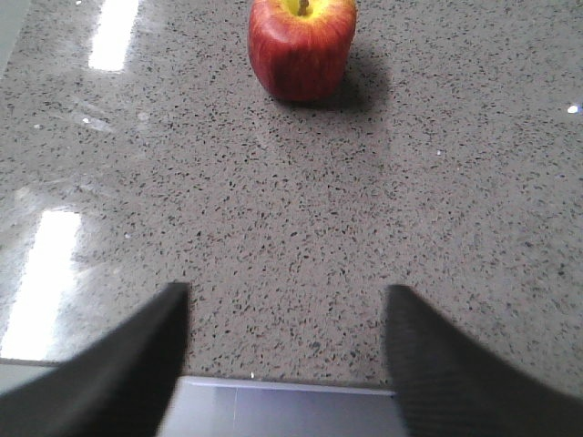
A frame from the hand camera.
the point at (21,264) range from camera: 25.5cm
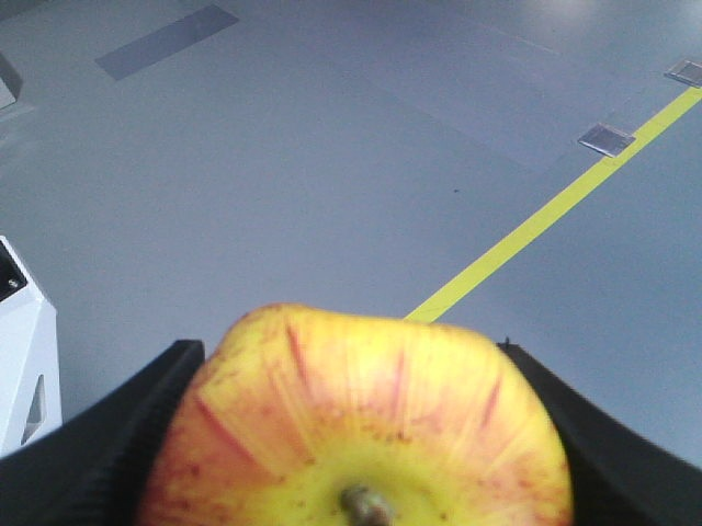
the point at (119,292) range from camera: 145.5cm
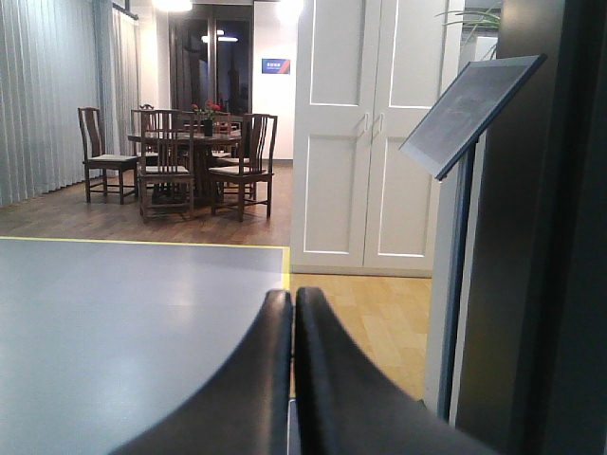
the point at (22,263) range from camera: 321.9cm
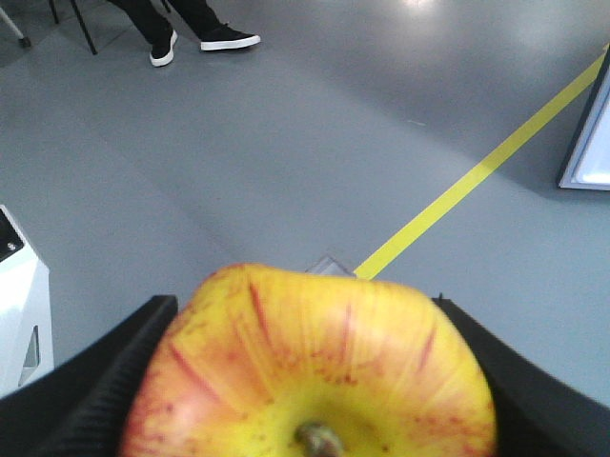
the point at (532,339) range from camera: 112.3cm
